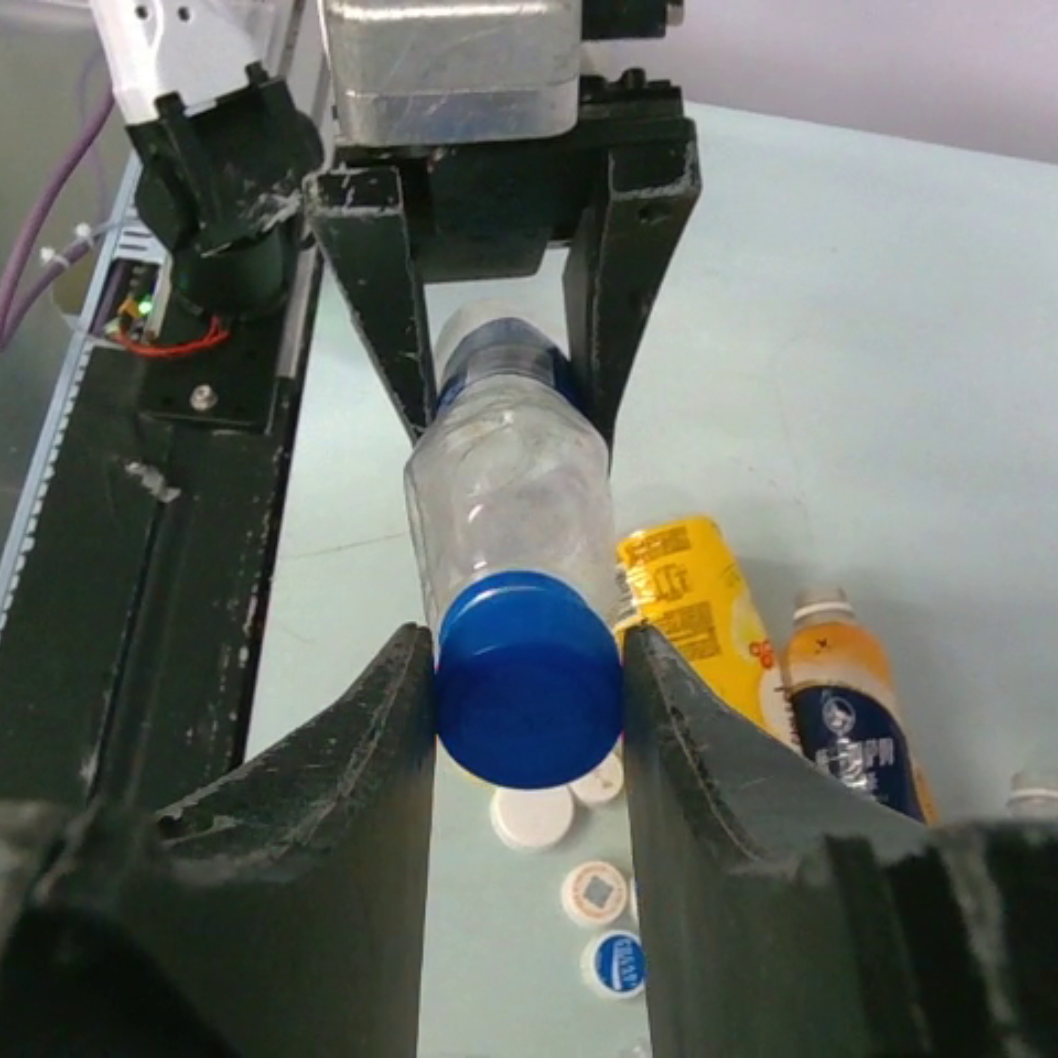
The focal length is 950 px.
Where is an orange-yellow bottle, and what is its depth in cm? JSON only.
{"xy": [847, 721], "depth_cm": 45.9}
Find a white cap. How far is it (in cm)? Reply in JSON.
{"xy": [530, 814], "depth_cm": 46.0}
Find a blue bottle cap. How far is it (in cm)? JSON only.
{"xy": [530, 671], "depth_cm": 13.4}
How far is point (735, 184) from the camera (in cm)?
71.9
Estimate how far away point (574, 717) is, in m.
0.137
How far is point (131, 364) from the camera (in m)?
0.546
